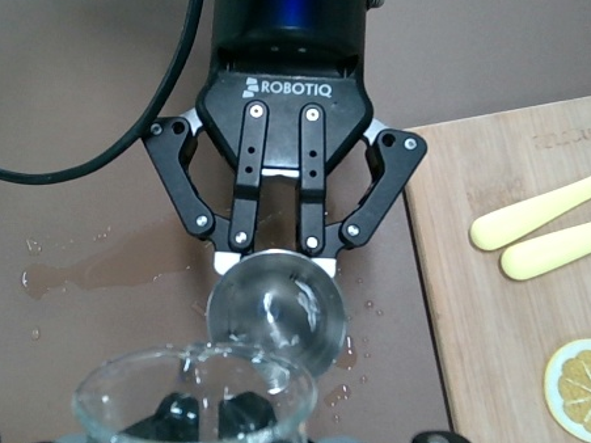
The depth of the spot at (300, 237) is 8.1 inches.
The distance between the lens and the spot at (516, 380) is 12.5 inches.
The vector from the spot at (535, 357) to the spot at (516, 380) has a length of 0.7 inches.
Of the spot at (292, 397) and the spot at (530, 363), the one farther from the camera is the spot at (530, 363).
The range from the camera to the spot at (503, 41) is 15.0 inches.
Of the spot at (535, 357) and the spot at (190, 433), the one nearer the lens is the spot at (190, 433).
